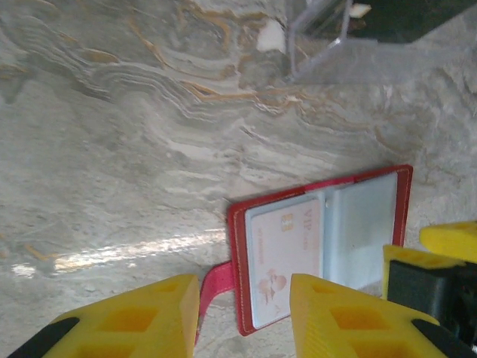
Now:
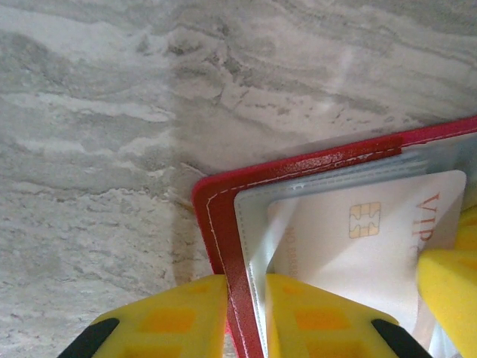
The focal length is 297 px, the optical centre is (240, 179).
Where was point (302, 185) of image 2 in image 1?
[267, 207]
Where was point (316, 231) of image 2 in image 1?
[274, 227]
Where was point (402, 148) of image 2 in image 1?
[304, 191]
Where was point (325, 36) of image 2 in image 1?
[274, 151]
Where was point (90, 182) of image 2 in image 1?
[186, 206]
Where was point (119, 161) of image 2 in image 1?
[199, 197]
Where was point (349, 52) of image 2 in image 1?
[282, 156]
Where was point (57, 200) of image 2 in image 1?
[171, 213]
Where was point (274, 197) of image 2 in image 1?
[257, 212]
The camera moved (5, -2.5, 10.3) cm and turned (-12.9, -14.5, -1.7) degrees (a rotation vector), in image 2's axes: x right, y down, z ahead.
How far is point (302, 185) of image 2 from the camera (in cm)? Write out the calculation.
In image 1: (267, 207)
Lens distortion: small
With the camera's turn undone = (267, 207) rotated by (12.9, 14.5, 1.7) degrees = (347, 141)
Shift in x = 347 − 302 = 45 px
Pixels from centre = 347 − 240 = 107 px
Depth = (focal length × move right − pixels from centre × move ahead) ÷ shift = (297 × 5 − 107 × 10.3) ÷ 45 = (1485 − 1102.1) ÷ 45 = 382.9 ÷ 45 = 8.5 cm
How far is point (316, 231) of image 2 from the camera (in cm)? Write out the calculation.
In image 1: (274, 227)
Lens distortion: small
With the camera's turn undone = (274, 227) rotated by (12.9, 14.5, 1.7) degrees = (353, 162)
Shift in y = 162 − 231 = -69 px
Pixels from centre = 162 − 179 = -17 px
Depth = (focal length × move down − pixels from centre × move ahead) ÷ shift = (297 × (-2.5) − (-17) × 10.3) ÷ (-69) = (-742.5 − (-175.1)) ÷ (-69) = -567.4 ÷ (-69) = 8.2 cm
